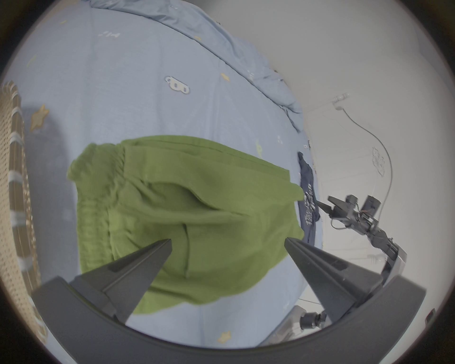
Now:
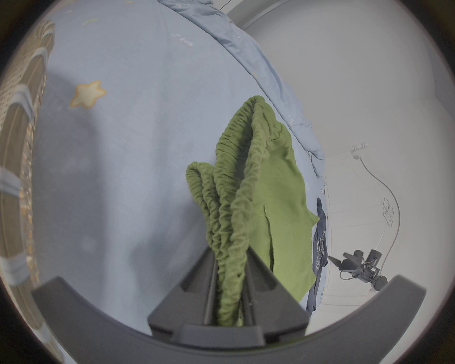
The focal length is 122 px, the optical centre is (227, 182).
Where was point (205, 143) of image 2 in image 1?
[125, 116]
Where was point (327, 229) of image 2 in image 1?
[316, 183]
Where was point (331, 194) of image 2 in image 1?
[317, 148]
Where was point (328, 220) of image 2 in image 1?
[317, 174]
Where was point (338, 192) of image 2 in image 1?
[324, 145]
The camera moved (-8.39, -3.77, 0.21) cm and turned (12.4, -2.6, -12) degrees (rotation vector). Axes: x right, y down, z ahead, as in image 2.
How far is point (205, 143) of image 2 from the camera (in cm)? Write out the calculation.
Match in image 1: (125, 116)
Lens distortion: too large to triangulate
Depth by eye: about 14.1 cm
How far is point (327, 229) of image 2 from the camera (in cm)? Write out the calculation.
Match in image 1: (316, 183)
Lens distortion: too large to triangulate
Depth by eye: about 76.4 cm
